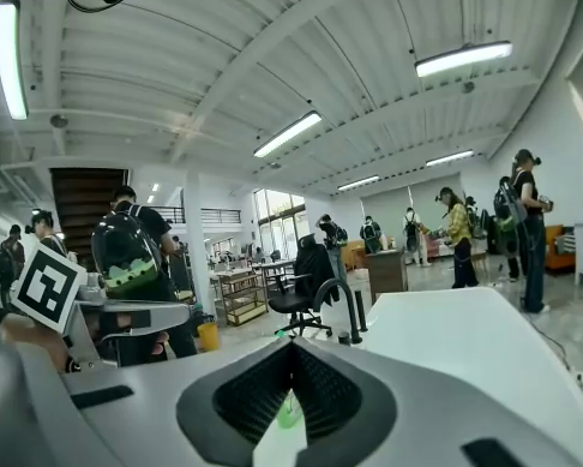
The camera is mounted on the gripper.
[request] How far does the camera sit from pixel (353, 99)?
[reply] 7.0 feet
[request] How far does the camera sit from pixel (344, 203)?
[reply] 16.9 feet
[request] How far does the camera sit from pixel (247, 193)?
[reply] 17.0 feet
